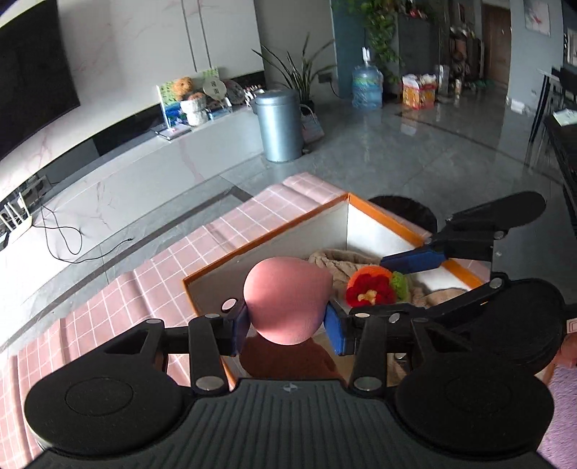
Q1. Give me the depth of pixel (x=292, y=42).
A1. From where the picture was taken, pixel (x=292, y=42) is about 157.8 cm away.

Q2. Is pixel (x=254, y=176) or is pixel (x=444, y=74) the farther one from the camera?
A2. Between pixel (x=254, y=176) and pixel (x=444, y=74), the greater distance from the camera belongs to pixel (x=444, y=74).

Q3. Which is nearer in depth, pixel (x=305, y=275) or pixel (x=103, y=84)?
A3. Between pixel (x=305, y=275) and pixel (x=103, y=84), the one more in the foreground is pixel (x=305, y=275).

